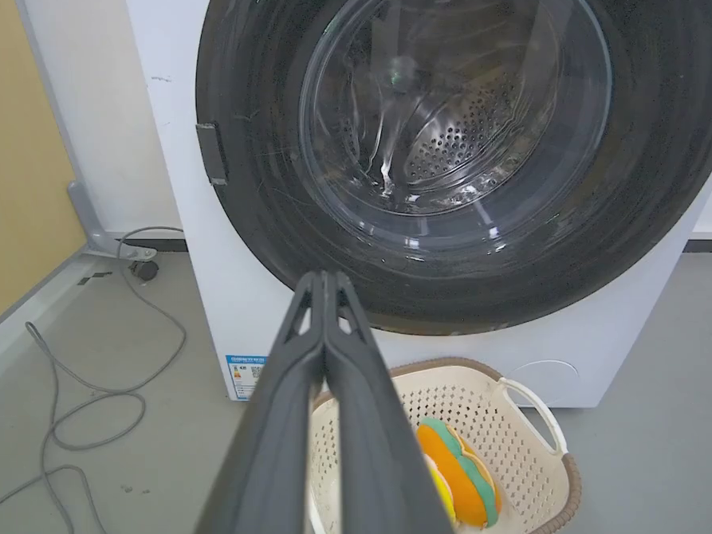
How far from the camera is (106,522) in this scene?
0.540m

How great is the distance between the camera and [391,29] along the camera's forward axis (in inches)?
15.14

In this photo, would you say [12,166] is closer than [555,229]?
No

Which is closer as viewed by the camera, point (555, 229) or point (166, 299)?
point (555, 229)

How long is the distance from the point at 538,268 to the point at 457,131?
18.4cm

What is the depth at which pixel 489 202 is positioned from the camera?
19.22 inches

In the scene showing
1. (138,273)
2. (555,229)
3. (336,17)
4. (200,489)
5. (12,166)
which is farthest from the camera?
(138,273)

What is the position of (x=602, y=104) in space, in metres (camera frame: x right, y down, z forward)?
(0.247, -0.163, 0.395)

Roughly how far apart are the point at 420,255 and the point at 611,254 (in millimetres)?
207

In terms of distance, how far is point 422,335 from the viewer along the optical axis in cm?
51.7

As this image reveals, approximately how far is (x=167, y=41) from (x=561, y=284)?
491 millimetres

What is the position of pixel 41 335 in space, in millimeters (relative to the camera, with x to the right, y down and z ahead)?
(-745, 164, 867)

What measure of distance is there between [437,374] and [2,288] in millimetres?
920

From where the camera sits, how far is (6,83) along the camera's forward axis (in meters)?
0.751

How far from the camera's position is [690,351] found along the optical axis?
79.9 centimetres

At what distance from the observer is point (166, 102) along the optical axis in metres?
0.387

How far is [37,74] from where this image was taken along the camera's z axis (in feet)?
2.696

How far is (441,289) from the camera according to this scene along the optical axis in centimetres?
48.3

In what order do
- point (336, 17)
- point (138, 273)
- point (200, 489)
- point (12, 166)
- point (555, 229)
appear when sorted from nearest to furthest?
point (336, 17) < point (555, 229) < point (200, 489) < point (12, 166) < point (138, 273)

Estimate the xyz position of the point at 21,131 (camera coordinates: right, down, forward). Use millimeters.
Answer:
(-747, -304, 802)

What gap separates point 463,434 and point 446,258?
0.297 metres

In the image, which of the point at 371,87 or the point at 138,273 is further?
the point at 138,273

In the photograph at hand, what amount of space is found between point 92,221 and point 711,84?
1.254m
